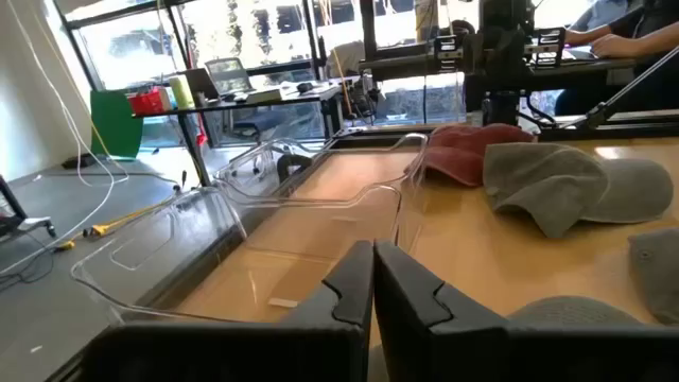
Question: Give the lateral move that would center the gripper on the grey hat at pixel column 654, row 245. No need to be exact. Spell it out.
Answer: twenty-seven centimetres right

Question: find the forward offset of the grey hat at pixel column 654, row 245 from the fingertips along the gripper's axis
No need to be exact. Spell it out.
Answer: eighteen centimetres

